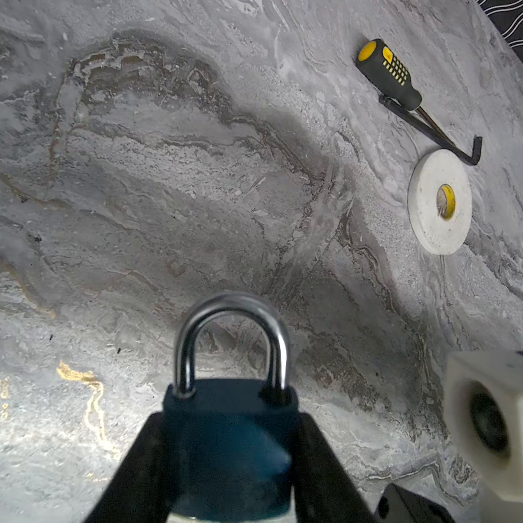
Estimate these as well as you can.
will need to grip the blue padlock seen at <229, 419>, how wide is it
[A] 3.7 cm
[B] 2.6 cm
[A]
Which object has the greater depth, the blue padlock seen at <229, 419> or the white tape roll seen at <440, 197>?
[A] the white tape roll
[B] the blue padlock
[A]
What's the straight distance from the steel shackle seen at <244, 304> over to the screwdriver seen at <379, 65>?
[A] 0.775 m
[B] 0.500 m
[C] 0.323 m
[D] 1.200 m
[C]
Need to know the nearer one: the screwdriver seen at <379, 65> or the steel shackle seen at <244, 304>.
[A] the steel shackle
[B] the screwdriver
[A]
